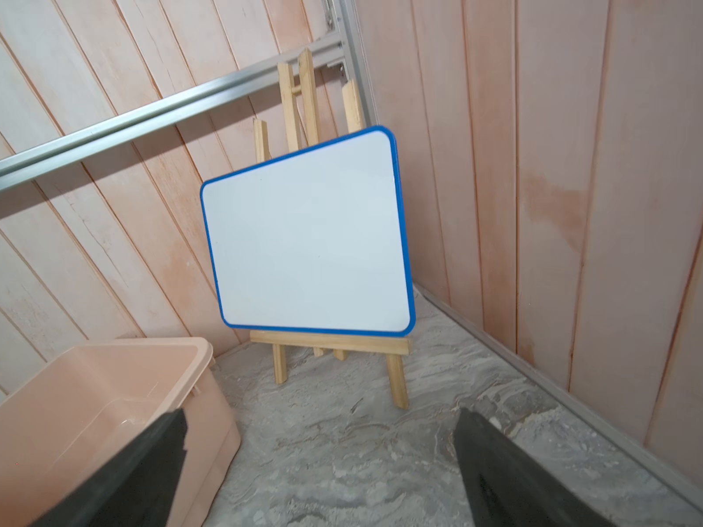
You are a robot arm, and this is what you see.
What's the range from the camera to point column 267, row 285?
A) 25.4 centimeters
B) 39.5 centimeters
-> B
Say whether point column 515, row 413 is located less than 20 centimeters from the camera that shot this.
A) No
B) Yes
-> A
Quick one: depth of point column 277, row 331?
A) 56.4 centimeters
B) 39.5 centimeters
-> B
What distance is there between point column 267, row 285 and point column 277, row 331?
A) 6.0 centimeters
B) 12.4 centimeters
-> A
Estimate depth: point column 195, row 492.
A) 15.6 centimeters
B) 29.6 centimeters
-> B
